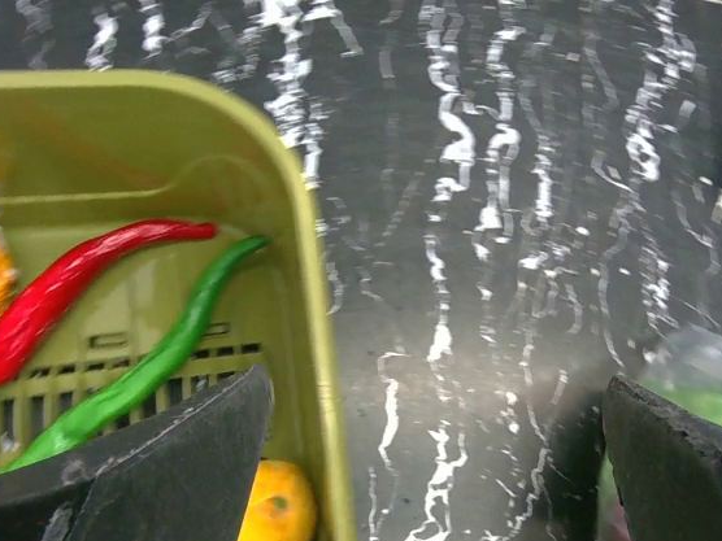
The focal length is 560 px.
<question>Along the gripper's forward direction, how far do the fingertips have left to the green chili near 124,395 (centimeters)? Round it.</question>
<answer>9</answer>
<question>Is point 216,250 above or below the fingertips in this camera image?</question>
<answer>above</answer>
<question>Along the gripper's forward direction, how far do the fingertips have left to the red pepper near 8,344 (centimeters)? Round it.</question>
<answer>11</answer>
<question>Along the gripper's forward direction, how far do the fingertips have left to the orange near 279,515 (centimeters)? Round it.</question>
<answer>3</answer>
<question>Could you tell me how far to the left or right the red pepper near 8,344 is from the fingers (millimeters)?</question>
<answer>245 left</answer>
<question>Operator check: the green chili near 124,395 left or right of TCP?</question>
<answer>left</answer>
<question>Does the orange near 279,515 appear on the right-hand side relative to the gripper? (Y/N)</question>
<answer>N</answer>
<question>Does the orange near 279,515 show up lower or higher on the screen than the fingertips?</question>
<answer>lower</answer>
